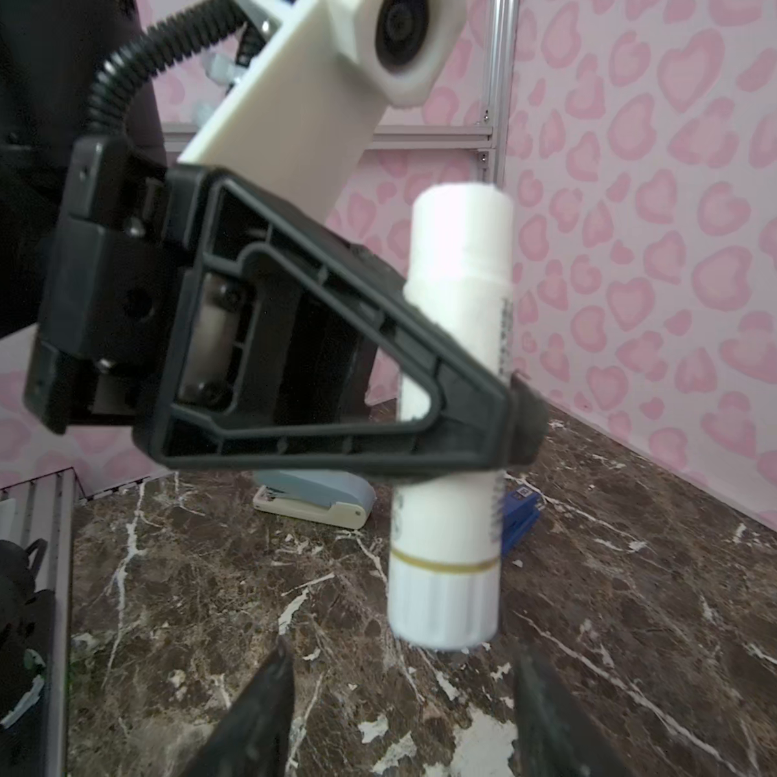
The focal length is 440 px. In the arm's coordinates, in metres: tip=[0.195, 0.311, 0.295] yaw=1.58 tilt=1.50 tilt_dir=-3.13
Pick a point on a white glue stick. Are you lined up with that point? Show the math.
White glue stick: pixel (449, 529)
Spot straight below the gripper: (395, 638)
Offset right in the picture: about 0.012 m
Offset up in the picture: about 0.008 m
Picture right, in the arm's axes = (cos(yaw), sin(yaw)) = (cos(1.58), sin(1.58)) = (-0.009, 1.000)
Picture up, in the arm's axes = (-sin(yaw), cos(yaw)) = (-1.000, -0.009)
Move = offset right * picture right + offset up * picture up = 0.012 * (-0.009, 1.000) + 0.008 * (-1.000, -0.009) = (-0.008, 0.012) m
Goal = tip + move = (0.195, 0.311) + (-0.008, 0.012) = (0.187, 0.323) m
Length of the move = sqrt((-0.008)^2 + 0.012^2) = 0.014 m
Lined up (within 0.02 m)? 0.014 < 0.02, so yes
